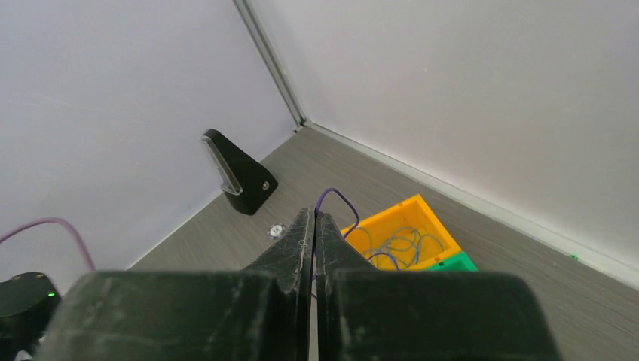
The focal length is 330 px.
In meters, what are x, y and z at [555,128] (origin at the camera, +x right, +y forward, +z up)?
(0.279, 0.384, 0.064)

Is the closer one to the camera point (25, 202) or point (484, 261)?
point (484, 261)

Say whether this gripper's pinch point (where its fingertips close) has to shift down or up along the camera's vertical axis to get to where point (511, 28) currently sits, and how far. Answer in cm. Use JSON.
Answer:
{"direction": "up", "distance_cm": 18.3}

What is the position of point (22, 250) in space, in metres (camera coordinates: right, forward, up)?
(-0.651, 0.704, -0.151)

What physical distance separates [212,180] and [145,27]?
0.401 m

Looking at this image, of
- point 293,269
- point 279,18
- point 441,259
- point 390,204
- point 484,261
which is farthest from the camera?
point 279,18

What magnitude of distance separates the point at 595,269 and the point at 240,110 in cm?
79.4

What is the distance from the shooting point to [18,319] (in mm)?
345

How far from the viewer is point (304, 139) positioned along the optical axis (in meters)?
0.888

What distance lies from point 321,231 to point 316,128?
2.662ft

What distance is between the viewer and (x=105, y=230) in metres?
0.787

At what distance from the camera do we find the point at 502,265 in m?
0.483

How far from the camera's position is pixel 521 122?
0.415 m

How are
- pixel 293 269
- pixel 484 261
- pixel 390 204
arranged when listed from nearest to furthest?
pixel 293 269
pixel 484 261
pixel 390 204

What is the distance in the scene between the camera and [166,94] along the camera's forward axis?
0.746 metres

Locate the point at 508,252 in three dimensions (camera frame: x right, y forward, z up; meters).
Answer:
(0.285, 0.494, -0.108)

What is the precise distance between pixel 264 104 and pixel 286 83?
8.4cm

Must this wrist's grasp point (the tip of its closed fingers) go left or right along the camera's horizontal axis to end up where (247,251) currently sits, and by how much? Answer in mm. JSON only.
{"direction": "left", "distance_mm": 151}

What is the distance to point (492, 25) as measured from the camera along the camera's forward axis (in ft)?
1.184

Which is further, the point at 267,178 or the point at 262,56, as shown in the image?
the point at 262,56

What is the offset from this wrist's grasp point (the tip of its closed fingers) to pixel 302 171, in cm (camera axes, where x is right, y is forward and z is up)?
(-4.3, 64.8, 4.1)

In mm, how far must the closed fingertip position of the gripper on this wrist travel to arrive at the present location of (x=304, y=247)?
51

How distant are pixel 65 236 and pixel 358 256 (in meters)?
0.889

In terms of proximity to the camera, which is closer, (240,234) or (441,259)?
(441,259)

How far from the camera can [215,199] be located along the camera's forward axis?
844mm

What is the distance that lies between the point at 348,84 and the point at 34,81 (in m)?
0.597

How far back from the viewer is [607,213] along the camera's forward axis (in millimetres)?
405
